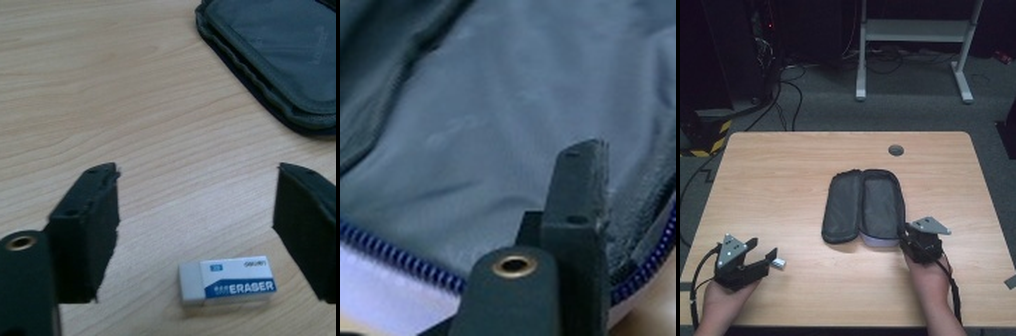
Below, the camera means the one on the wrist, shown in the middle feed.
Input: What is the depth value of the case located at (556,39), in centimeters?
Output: 18.9 cm.
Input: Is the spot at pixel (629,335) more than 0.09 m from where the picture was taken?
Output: Yes.
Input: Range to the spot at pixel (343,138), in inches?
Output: 6.9 in.
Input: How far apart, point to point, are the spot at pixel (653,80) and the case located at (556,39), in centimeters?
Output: 4.0 cm.
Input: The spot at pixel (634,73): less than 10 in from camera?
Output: Yes.
